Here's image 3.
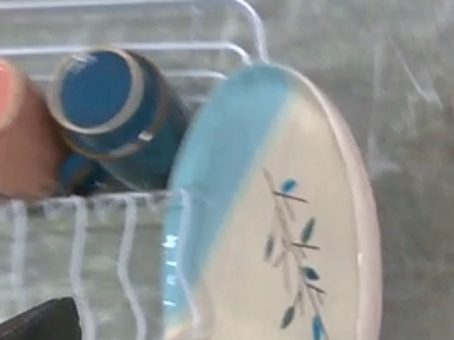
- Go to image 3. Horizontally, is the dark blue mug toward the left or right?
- left
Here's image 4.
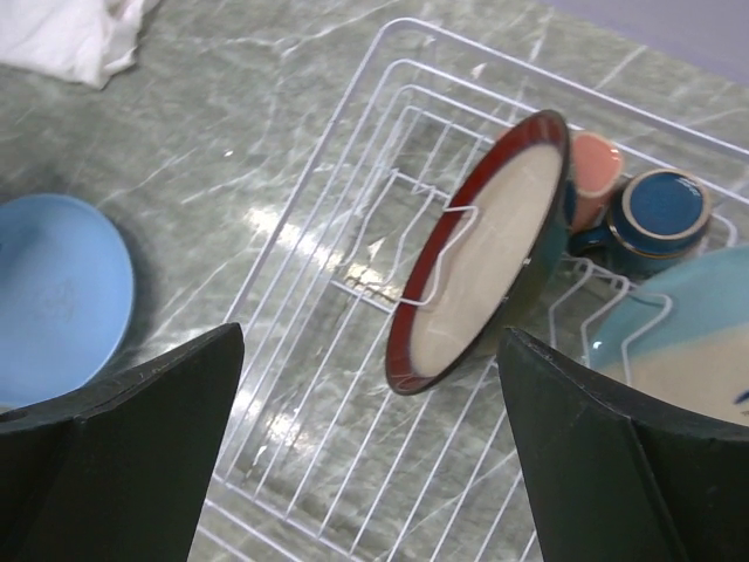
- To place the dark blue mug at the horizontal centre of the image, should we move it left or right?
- left
